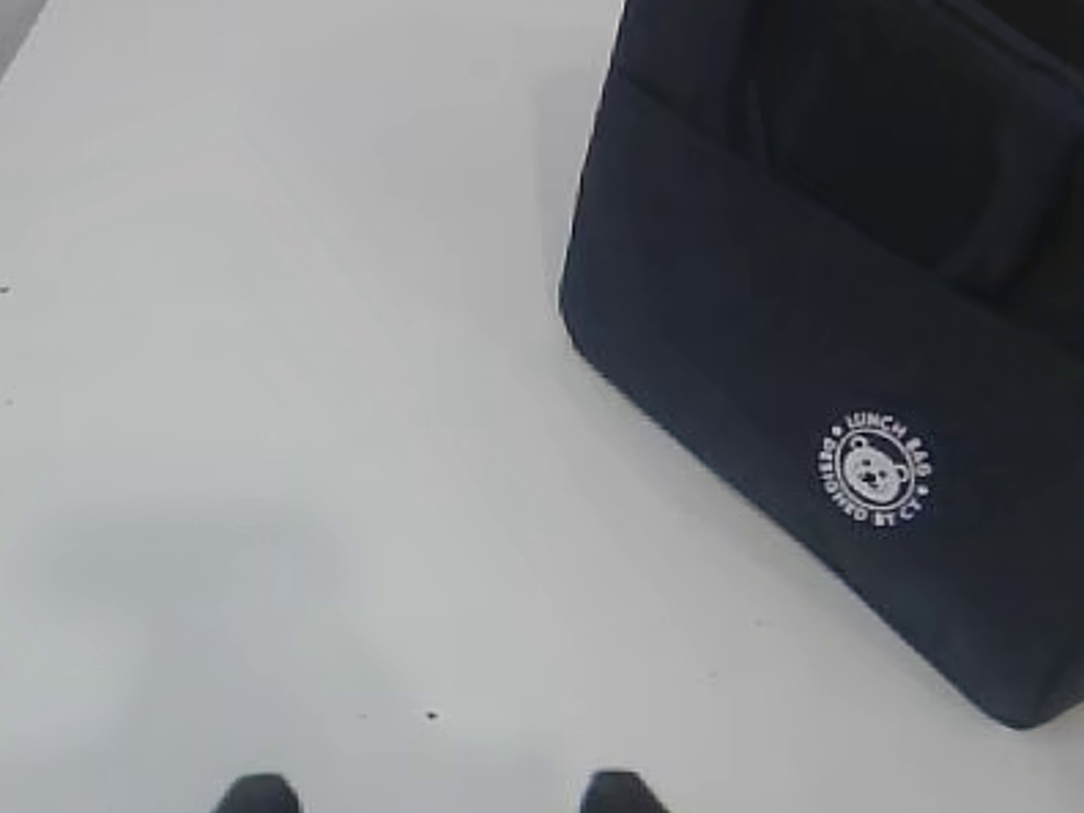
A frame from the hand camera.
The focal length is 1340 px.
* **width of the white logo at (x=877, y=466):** 3.2 cm
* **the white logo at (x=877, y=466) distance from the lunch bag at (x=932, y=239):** 6.5 cm
